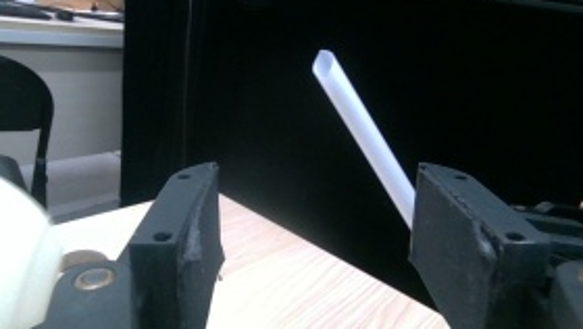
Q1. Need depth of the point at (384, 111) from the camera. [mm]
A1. 1282

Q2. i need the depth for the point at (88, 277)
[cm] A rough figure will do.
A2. 6

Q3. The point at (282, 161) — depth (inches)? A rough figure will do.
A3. 60

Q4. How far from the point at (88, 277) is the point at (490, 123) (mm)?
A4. 1172

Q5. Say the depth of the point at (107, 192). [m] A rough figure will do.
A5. 1.82

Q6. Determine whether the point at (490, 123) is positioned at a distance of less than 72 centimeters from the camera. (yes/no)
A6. no

